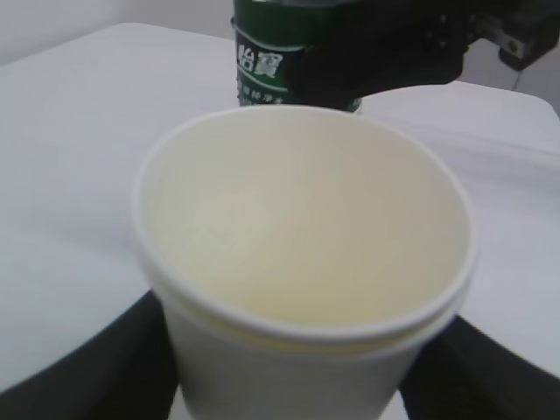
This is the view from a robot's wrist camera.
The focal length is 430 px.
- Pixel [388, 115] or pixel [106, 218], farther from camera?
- The farther one is pixel [388, 115].
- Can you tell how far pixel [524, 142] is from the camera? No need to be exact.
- Maybe 445 millimetres.
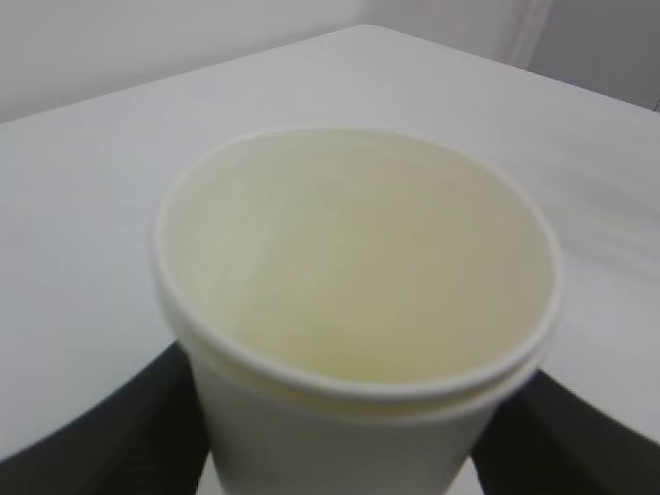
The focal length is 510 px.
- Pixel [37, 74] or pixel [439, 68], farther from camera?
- The farther one is pixel [439, 68].
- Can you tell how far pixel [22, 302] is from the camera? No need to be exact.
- Maybe 221 millimetres.
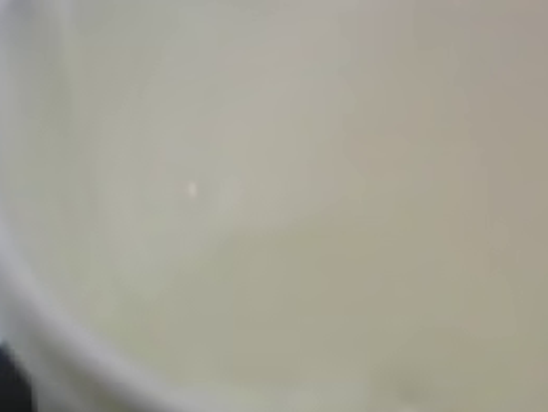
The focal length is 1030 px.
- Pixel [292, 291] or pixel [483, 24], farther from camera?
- The farther one is pixel [292, 291].
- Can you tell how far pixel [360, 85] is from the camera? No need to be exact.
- Maybe 129 millimetres.
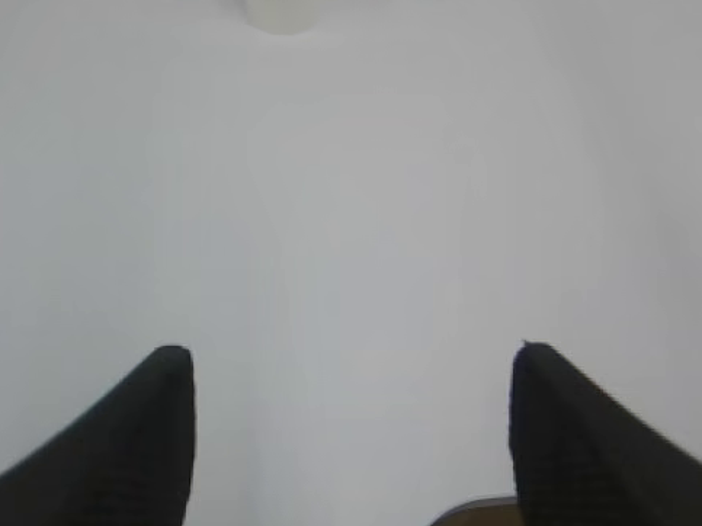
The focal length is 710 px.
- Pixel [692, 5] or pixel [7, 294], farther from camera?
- The farther one is pixel [692, 5].
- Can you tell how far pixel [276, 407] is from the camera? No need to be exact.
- Maybe 364 millimetres.
